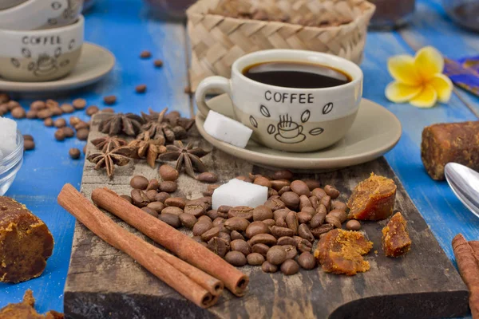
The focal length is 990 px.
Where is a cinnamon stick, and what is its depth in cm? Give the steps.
Pixel: (132, 246)
Edge pixels: (61, 192), (212, 304)
Apparent size = sqrt((212 - 61)^2 + (304 - 192)^2) = 188 px
Physical size: about 9.7 cm
Distance from the camera = focal length * physical size / apparent size = 990 * 9.7 / 188 = 51.1 cm
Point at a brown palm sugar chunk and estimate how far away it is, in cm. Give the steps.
Pixel: (343, 252)
Edge pixels: (315, 250), (368, 252)
Apparent size = sqrt((368 - 315)^2 + (252 - 250)^2) = 53 px
Physical size: about 2.7 cm
Distance from the camera = focal length * physical size / apparent size = 990 * 2.7 / 53 = 50.4 cm
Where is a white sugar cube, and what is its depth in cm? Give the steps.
Pixel: (239, 194)
Edge pixels: (212, 196), (267, 193)
Apparent size = sqrt((267 - 212)^2 + (196 - 193)^2) = 55 px
Physical size: about 3.1 cm
Distance from the camera = focal length * physical size / apparent size = 990 * 3.1 / 55 = 55.8 cm
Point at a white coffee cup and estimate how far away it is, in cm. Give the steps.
Pixel: (290, 104)
Edge pixels: (195, 92), (357, 108)
Apparent size = sqrt((357 - 195)^2 + (108 - 92)^2) = 163 px
Physical size: about 9.9 cm
Distance from the camera = focal length * physical size / apparent size = 990 * 9.9 / 163 = 60.1 cm
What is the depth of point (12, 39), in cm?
70.7
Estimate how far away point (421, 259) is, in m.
0.516
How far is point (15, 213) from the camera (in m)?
0.513
